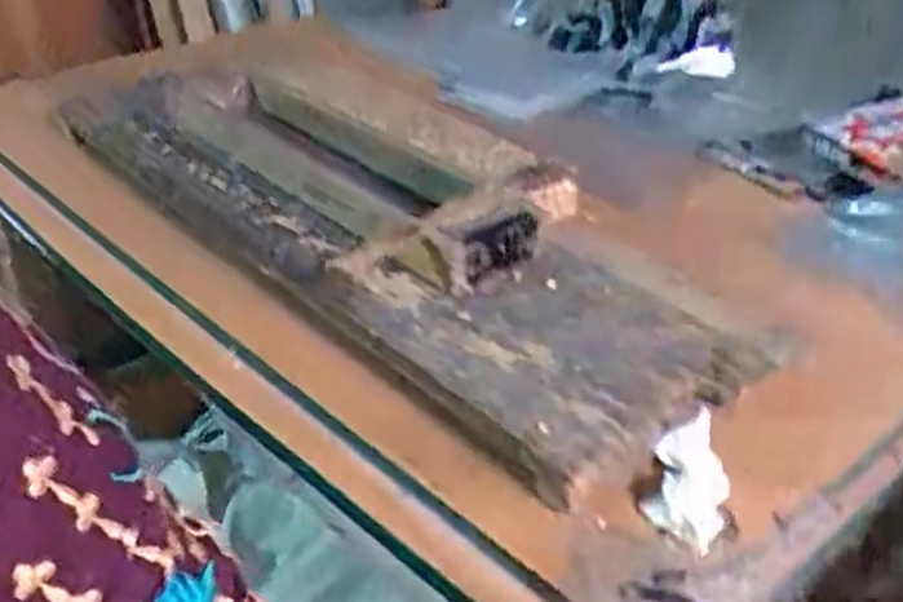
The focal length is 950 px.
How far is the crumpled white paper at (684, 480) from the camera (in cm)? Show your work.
Endpoints: (708, 407), (672, 537)
Actual size ≈ 7.3 cm
Size in the image = √((708 - 672)² + (537 - 407)²) = 135 px
Distance = focal length × actual size / size in the image = 950 × 7.3 / 135 = 51.4 cm
